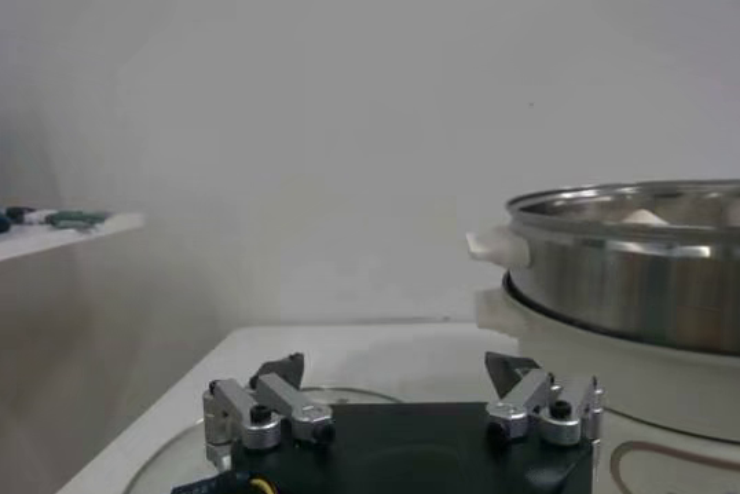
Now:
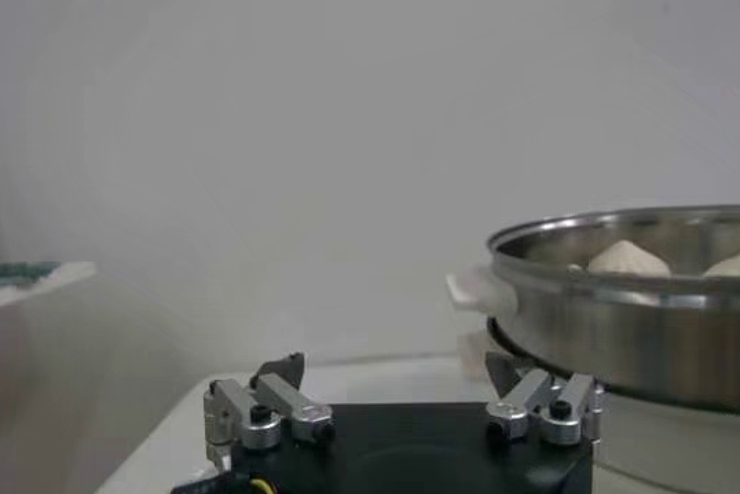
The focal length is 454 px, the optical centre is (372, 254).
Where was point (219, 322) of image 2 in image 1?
[253, 278]
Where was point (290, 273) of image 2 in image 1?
[322, 234]
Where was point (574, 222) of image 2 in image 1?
[594, 192]
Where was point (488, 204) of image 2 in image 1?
[519, 175]
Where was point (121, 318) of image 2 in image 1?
[164, 270]
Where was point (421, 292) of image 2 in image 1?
[447, 259]
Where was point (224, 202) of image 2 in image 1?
[263, 164]
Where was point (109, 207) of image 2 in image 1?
[156, 164]
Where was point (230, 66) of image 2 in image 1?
[273, 32]
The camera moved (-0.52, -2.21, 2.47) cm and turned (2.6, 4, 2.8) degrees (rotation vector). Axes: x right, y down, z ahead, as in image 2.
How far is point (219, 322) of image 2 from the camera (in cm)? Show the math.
Match in image 1: (253, 278)
Lens distortion: small
With the camera's turn undone = (253, 278) rotated by (-2.6, -4, -2.8) degrees = (220, 306)
Shift in y = 306 − 322 = -16 px
Pixels from centre = 306 − 254 = 52 px
Depth = (focal length × move down − pixels from centre × move ahead) / shift = (454 × (-2.21) − 52 × 2.47) / (-16) = (-1003.34 − 128.44) / (-16) = -1131.78 / (-16) = 70.7 cm
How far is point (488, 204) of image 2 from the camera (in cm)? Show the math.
Match in image 1: (519, 175)
Lens distortion: small
With the camera's turn undone = (519, 175) rotated by (-2.6, -4, -2.8) degrees = (480, 191)
Shift in y = 191 − 204 = -13 px
Pixels from centre = 191 − 254 = -63 px
Depth = (focal length × move down − pixels from centre × move ahead) / shift = (454 × (-2.21) − (-63) × 2.47) / (-13) = (-1003.34 − (-155.61)) / (-13) = -847.73 / (-13) = 65.2 cm
